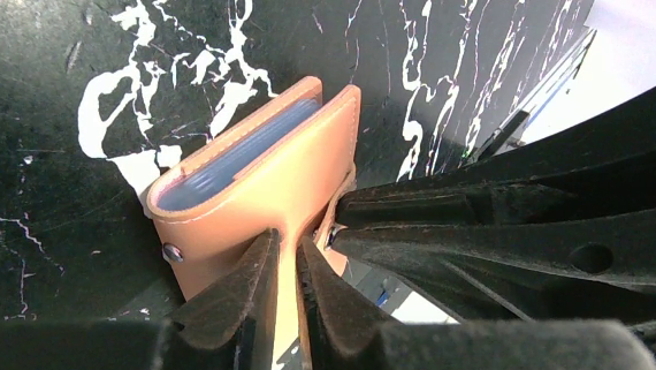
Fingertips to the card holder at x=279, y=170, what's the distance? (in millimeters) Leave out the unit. 32
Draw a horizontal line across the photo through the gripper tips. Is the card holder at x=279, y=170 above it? yes
